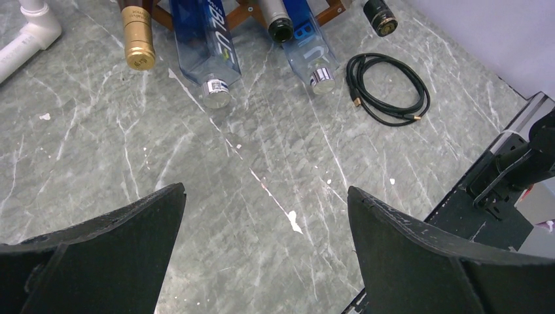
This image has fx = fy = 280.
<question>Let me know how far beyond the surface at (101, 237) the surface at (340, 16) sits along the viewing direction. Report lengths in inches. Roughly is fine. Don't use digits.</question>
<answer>Twenty-one inches.</answer>
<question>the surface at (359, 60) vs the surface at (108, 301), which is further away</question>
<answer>The surface at (359, 60).</answer>
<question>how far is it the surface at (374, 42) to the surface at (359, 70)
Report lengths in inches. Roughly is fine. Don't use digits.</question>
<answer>Four inches.</answer>
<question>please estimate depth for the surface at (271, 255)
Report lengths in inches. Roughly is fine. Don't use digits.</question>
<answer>Fourteen inches.</answer>
